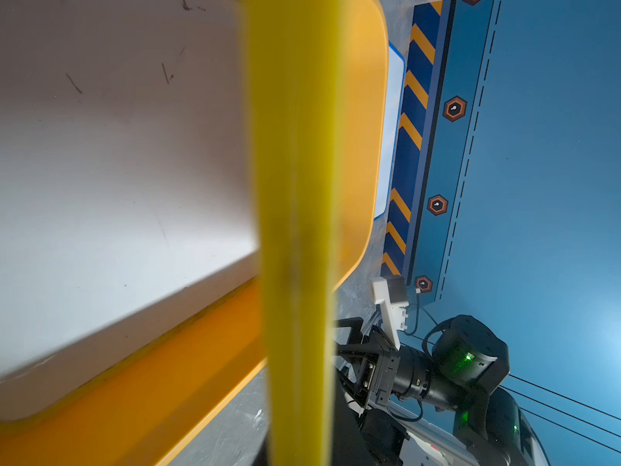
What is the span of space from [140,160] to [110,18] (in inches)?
2.46

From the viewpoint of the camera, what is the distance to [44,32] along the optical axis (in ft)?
0.351

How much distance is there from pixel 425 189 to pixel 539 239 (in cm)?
23.7

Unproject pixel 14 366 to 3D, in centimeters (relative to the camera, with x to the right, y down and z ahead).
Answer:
(-13.8, 5.8, 12.4)

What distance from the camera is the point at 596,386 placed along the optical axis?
0.526 metres

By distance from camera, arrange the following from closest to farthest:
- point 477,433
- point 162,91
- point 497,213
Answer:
point 162,91, point 477,433, point 497,213

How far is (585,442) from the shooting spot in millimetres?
560

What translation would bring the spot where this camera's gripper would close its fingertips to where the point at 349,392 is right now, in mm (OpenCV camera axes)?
(49, 142, 241)

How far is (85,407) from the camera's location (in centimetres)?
14.6

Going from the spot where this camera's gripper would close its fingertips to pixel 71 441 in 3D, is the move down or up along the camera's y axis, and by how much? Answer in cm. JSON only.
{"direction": "down", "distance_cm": 4.7}

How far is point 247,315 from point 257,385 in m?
0.141

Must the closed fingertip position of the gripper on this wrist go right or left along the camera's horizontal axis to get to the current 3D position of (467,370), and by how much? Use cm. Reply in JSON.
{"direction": "right", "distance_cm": 18.9}

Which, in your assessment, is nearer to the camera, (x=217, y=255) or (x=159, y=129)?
(x=159, y=129)

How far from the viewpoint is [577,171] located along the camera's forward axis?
461 millimetres

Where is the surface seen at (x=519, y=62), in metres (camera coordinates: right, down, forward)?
(0.380, -0.291, 0.464)

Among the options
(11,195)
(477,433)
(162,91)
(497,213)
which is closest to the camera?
(11,195)

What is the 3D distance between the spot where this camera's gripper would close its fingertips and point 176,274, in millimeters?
131

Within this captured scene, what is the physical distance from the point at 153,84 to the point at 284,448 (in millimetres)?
170

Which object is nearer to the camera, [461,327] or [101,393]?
[101,393]

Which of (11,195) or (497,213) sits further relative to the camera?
(497,213)

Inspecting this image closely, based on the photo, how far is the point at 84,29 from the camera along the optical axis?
0.117 meters

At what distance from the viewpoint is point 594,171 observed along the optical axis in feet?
1.474

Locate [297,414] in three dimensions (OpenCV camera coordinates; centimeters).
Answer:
(-0.3, 3.9, 6.1)

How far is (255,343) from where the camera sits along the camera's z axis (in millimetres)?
196

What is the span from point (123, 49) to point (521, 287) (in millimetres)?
717

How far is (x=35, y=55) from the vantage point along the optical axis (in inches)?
4.18

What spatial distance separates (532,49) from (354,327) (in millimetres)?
551
